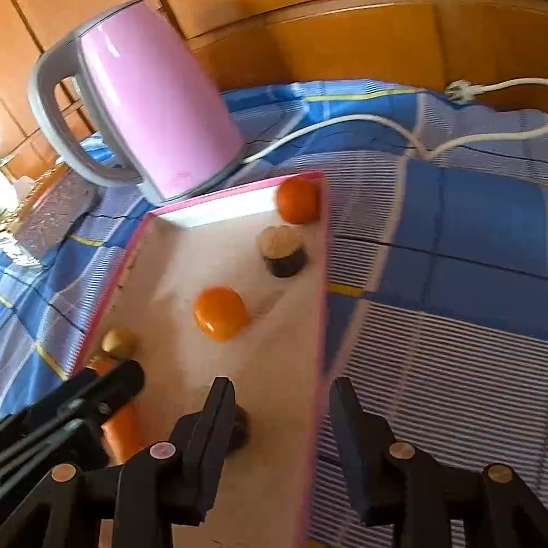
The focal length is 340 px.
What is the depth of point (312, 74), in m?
0.393
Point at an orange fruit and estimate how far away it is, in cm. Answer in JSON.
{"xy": [295, 194], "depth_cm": 25.2}
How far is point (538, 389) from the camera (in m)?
0.146
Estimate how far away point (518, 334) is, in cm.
17.0
